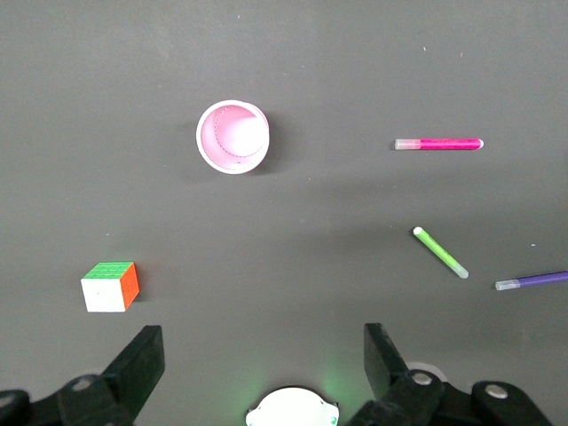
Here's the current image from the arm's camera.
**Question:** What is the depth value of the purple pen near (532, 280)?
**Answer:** 60.3 cm

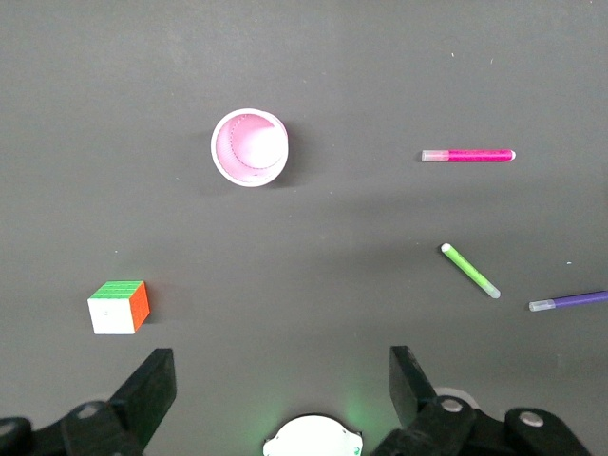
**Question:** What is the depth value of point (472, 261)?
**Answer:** 58.8 cm

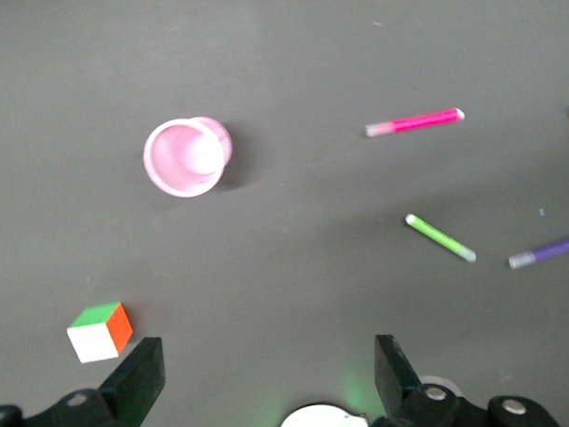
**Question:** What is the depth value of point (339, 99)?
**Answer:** 50.2 cm

